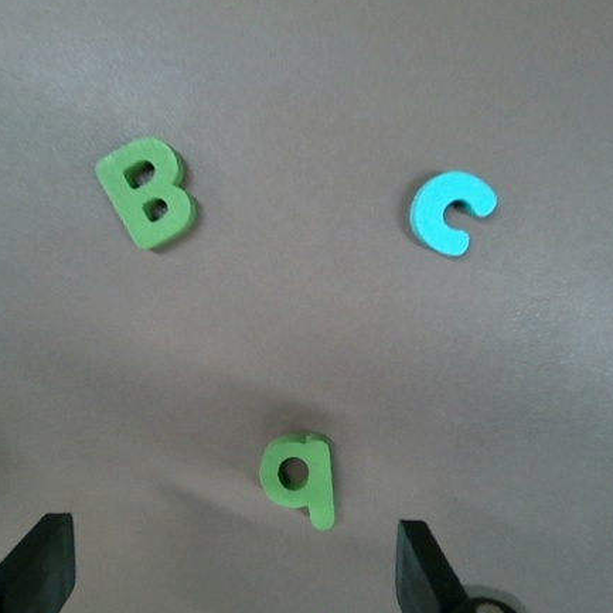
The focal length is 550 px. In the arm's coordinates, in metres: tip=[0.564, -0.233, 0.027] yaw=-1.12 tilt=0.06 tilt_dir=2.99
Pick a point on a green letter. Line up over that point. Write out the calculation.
Green letter: at (139, 203)
Where the gripper would land: (244, 501)
Offset right in the image ~ -0.029 m
Offset up in the image ~ 0.103 m
Image right, in the arm's axes = (cos(yaw), sin(yaw)) = (cos(-1.12), sin(-1.12)) = (0.436, -0.900)
Image up, in the arm's axes = (-sin(yaw), cos(yaw)) = (0.900, 0.436)
Move = offset right * image right + offset up * image up = -0.029 * (0.436, -0.900) + 0.103 * (0.900, 0.436) = (0.080, 0.071) m
New position = tip + move = (0.564, -0.233) + (0.080, 0.071) = (0.644, -0.162) m
Length of the move = sqrt(0.080**2 + 0.071**2) = 0.107 m
Already lined up (within 0.02 m)? 0.107 >= 0.02, so no
